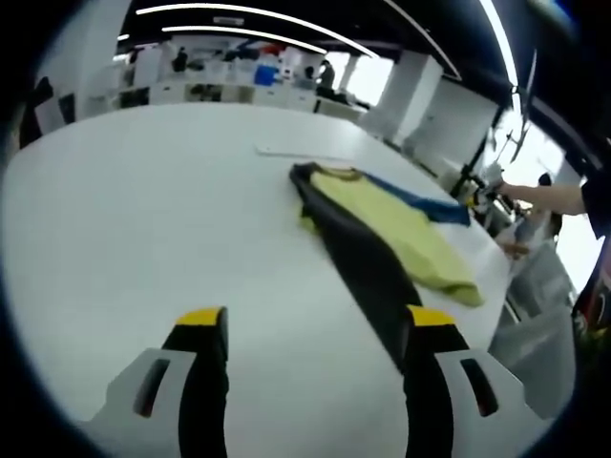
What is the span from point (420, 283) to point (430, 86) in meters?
4.704

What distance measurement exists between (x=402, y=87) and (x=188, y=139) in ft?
14.793

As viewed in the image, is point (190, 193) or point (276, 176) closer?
point (190, 193)

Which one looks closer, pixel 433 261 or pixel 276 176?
pixel 433 261

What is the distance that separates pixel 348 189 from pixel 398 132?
4.096 meters

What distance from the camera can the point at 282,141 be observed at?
0.524m

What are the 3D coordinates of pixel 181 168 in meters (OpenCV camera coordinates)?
(-0.241, -0.103, 0.306)

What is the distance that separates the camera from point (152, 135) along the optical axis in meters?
0.369

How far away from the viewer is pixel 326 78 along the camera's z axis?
3.786 m

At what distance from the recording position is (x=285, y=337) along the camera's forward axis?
0.166 meters

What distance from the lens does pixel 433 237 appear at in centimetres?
38.3

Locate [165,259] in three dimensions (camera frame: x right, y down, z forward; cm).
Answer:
(-16.3, 3.8, 17.8)

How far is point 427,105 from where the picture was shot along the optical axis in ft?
11.029

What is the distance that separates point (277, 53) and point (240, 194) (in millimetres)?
6386

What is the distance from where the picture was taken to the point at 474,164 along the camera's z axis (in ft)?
2.476

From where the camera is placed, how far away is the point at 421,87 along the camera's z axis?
117.71 inches

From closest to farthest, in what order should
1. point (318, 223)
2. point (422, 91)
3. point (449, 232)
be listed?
point (318, 223)
point (449, 232)
point (422, 91)

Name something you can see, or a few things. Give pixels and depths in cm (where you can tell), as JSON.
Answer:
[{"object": "garment", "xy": [387, 234]}, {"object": "white table", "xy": [143, 210], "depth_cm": 21.0}]
